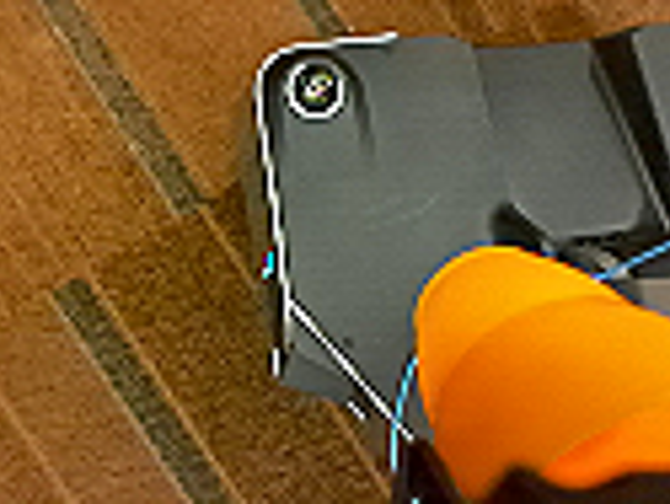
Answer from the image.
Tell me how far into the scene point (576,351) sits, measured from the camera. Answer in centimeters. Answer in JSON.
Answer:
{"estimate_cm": 12.3}
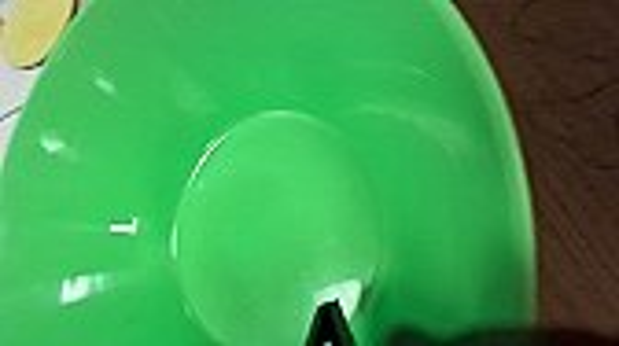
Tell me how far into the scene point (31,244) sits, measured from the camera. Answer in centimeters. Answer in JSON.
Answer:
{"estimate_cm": 17.4}
